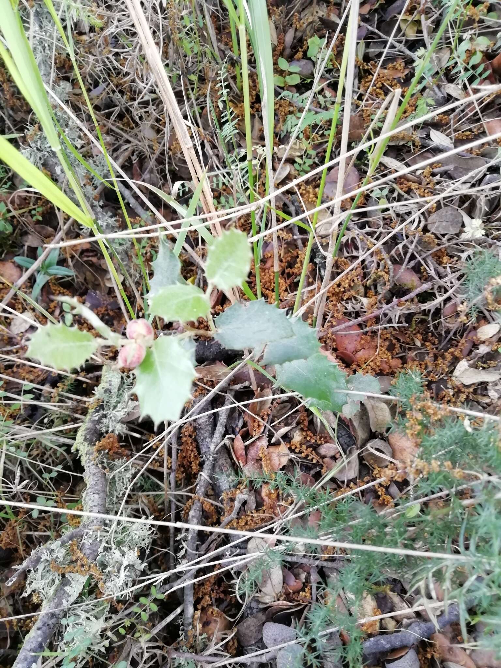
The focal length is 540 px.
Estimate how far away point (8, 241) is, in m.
0.370
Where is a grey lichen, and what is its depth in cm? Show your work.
Location: (123, 557)
Endpoints: (109, 595), (135, 523)
Size in the image = sqrt((135 - 109)^2 + (595 - 523)^2) = 77 px
Real size ≈ 4.0 cm
Distance = focal length * real size / size in the image = 540 * 4.0 / 77 = 28.1 cm
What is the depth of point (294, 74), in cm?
34.9
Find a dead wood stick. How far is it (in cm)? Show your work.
Location: (198, 504)
Endpoints: (184, 627), (228, 392)
Size in the image = sqrt((228 - 184)^2 + (627 - 392)^2) = 239 px
Real size ≈ 13.5 cm
Distance = focal length * real size / size in the image = 540 * 13.5 / 239 = 30.5 cm
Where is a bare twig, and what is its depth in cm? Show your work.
Location: (377, 311)
Endpoints: (321, 335), (431, 285)
Size in the image = sqrt((431 - 321)^2 + (335 - 285)^2) = 121 px
Real size ≈ 6.8 cm
Distance = focal length * real size / size in the image = 540 * 6.8 / 121 = 30.3 cm
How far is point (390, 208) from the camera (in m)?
0.324
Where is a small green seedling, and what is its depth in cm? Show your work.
Location: (44, 270)
Endpoints: (15, 262), (70, 269)
Size in the image = sqrt((70 - 15)^2 + (269 - 262)^2) = 55 px
Real size ≈ 3.6 cm
Distance = focal length * real size / size in the image = 540 * 3.6 / 55 = 35.3 cm
